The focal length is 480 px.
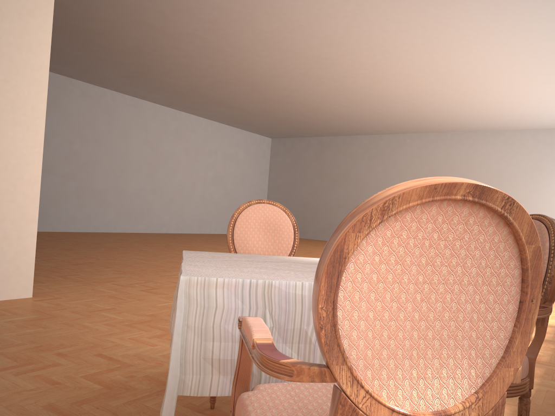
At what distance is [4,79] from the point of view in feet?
12.5

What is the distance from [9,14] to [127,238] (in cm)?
865

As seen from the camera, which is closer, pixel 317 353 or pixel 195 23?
pixel 317 353

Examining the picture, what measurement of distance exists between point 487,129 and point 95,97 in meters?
11.7

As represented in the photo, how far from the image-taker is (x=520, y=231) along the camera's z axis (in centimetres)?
76

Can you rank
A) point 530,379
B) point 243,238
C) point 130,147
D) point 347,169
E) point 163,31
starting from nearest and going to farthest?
point 530,379, point 243,238, point 163,31, point 130,147, point 347,169

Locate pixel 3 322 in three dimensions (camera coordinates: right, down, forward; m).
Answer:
(-1.83, 0.73, 3.21)

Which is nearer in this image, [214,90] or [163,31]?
[163,31]

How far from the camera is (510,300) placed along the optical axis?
2.65 feet

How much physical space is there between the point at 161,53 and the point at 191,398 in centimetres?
904

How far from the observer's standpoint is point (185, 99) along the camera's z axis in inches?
549

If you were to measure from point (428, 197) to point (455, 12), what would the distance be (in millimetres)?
7376

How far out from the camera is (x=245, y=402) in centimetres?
108

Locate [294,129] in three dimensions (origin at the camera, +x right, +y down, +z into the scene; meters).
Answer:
(0.62, -3.07, 17.53)

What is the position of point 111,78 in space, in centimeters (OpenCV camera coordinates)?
(-421, -344, 1218)

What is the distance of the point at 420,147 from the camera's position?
1642 centimetres

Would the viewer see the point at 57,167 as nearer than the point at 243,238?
No

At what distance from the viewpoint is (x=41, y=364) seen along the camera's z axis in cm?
246

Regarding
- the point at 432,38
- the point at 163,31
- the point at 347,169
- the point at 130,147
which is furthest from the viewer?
the point at 347,169

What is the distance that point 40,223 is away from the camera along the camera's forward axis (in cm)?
1202

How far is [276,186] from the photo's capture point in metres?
19.7

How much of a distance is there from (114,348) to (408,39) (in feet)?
23.9

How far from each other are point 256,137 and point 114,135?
669cm
